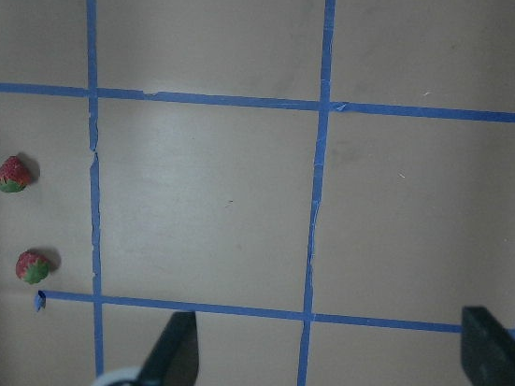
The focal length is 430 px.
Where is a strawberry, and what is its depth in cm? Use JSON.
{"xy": [13, 176], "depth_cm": 45.6}
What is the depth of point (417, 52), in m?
0.432
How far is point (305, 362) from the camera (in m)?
0.506
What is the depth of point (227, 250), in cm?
48.4
